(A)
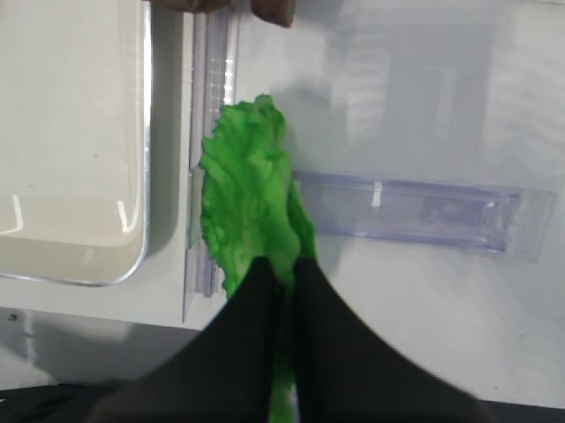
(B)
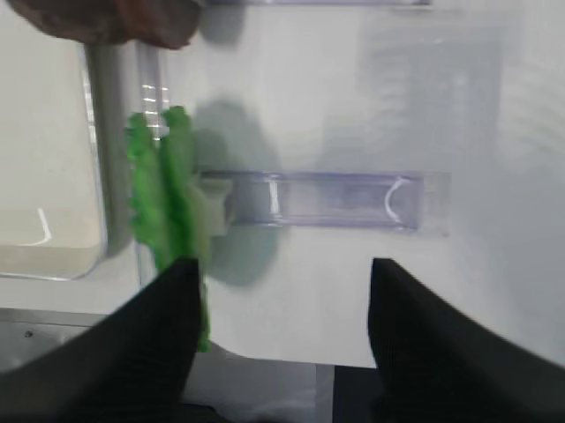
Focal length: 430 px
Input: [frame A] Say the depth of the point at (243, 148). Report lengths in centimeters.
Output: 14.3 centimetres
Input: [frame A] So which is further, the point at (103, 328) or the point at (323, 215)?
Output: The point at (103, 328)
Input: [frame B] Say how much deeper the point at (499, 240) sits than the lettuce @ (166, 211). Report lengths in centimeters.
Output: 7.6 centimetres
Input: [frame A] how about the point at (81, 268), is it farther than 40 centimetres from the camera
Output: No
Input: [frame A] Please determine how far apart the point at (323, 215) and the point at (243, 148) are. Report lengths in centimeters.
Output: 9.9 centimetres
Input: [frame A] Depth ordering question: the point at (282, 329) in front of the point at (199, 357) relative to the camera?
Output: No
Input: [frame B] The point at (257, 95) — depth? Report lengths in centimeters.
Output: 24.9 centimetres
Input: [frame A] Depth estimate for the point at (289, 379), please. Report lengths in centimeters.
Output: 11.1 centimetres
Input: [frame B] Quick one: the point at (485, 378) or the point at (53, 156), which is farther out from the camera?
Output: The point at (53, 156)
